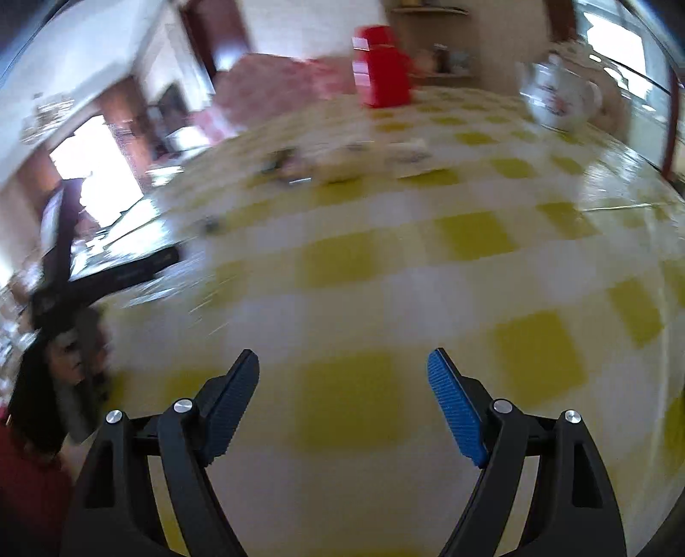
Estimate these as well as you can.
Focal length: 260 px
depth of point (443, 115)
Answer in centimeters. It's 43.8 centimeters away.
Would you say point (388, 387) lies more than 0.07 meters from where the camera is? Yes.
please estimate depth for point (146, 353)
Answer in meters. It's about 0.186 meters away.
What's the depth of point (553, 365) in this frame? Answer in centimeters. 11.1 centimeters, roughly.
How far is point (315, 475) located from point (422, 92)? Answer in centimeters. About 92.7 centimeters.
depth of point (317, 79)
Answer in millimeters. 1073 millimeters, roughly.
